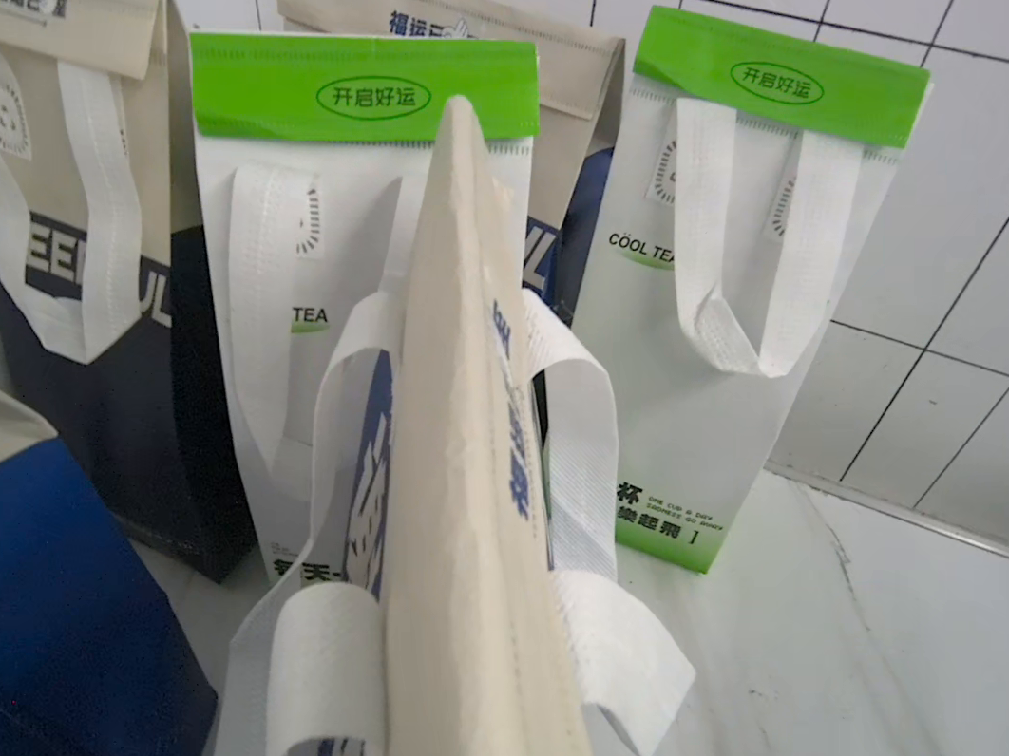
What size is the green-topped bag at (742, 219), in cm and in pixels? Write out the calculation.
Actual span ≈ 26.1 cm
Endpoints: (653, 554), (791, 37)
Span in the image = sqrt((791 - 653)^2 + (554 - 37)^2) = 535 px
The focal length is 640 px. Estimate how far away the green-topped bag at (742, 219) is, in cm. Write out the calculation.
Depth = focal length * actual span / span in the image = 640 * 26.1 / 535 = 31.2 cm
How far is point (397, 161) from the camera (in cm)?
22.7
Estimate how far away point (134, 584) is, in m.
0.239
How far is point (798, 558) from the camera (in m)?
0.420
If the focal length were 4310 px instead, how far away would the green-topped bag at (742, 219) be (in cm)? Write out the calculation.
Depth = focal length * actual span / span in the image = 4310 * 26.1 / 535 = 210.3 cm
